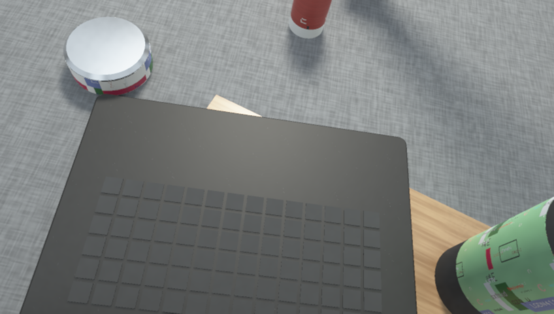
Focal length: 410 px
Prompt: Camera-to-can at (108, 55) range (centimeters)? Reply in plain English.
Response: The range from the camera to the can at (108, 55) is 41.5 cm.

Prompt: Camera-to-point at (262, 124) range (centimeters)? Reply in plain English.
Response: The range from the camera to the point at (262, 124) is 42.9 cm.

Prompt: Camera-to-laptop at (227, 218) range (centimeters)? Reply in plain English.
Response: The range from the camera to the laptop at (227, 218) is 37.8 cm.

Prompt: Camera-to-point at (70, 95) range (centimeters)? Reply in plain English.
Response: The range from the camera to the point at (70, 95) is 42.9 cm.

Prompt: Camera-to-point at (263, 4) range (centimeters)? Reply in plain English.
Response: The range from the camera to the point at (263, 4) is 52.4 cm.

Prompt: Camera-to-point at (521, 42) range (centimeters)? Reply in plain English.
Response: The range from the camera to the point at (521, 42) is 55.4 cm.

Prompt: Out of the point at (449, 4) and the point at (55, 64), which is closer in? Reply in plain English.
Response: Depth-wise, of the point at (449, 4) and the point at (55, 64), the nearer is the point at (55, 64).

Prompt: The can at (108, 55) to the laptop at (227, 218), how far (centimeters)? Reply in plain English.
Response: The can at (108, 55) and the laptop at (227, 218) are 20.6 cm apart.

